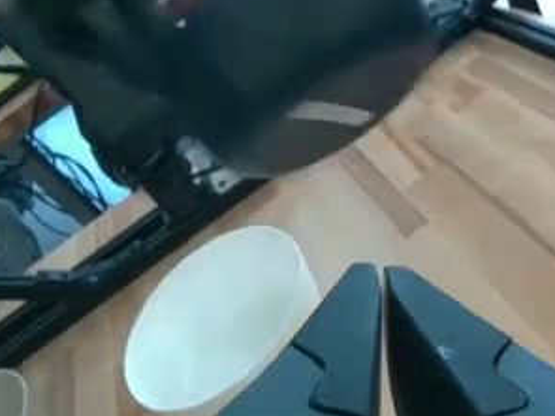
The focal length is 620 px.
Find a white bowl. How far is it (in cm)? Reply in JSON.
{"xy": [228, 309], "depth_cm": 51.4}
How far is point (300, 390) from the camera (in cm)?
6.3
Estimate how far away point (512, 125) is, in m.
0.523
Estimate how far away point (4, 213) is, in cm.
172.1
